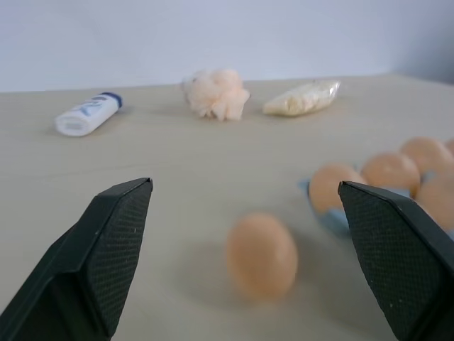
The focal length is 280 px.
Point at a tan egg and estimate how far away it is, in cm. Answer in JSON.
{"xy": [323, 185], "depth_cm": 19.3}
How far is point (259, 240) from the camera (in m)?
0.147
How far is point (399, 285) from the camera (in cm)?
6.8
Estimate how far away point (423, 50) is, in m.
0.823
